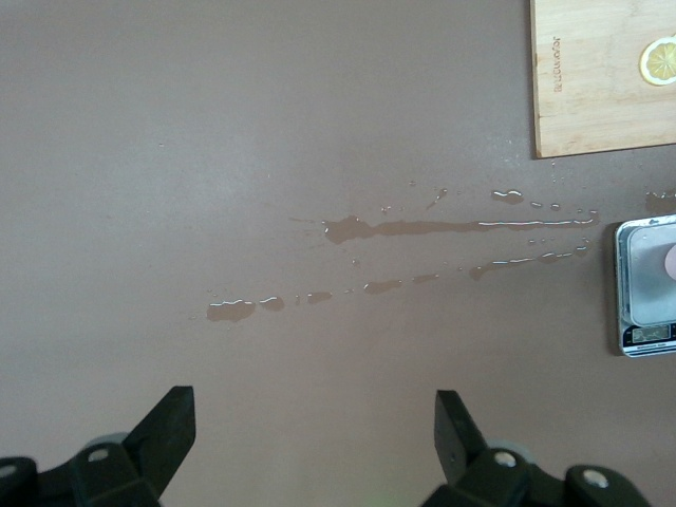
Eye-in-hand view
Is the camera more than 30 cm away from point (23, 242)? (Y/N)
Y
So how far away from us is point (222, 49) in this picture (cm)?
about 55.7 cm
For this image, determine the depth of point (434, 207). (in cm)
about 58.9 cm
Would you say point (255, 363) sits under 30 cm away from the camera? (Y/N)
N
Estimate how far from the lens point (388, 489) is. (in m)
about 0.659 m
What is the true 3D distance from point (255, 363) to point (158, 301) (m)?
about 0.173 m
